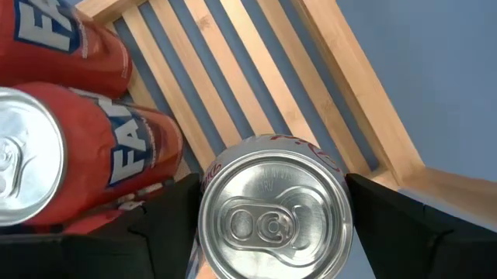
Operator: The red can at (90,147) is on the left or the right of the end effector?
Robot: left
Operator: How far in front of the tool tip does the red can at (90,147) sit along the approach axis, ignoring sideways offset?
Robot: 0.006 m
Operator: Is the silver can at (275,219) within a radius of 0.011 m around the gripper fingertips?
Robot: no
